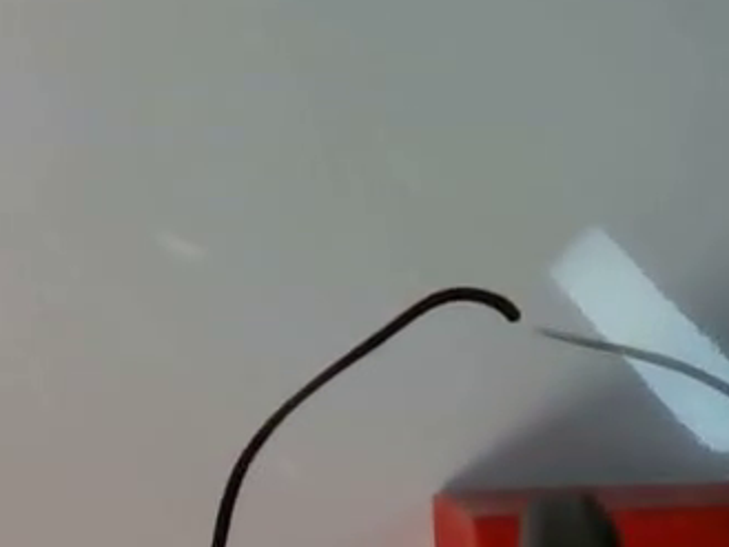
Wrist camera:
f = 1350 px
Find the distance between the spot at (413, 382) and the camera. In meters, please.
0.209

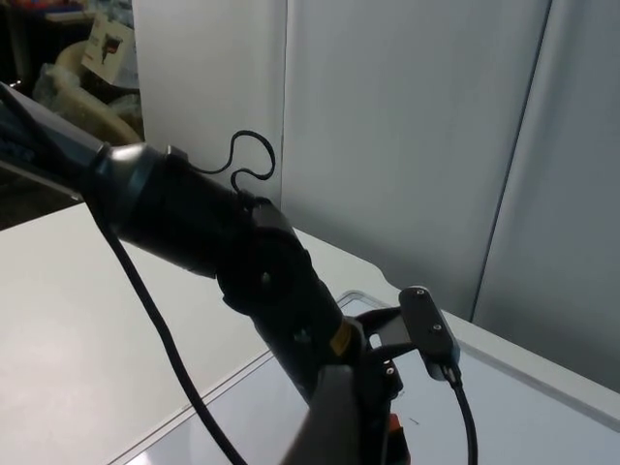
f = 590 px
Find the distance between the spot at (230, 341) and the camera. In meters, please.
0.725

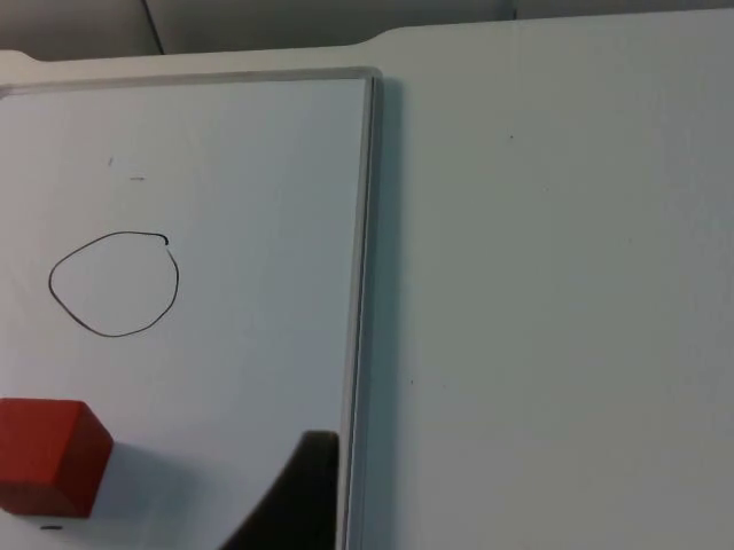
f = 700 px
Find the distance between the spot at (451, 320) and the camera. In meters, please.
0.473

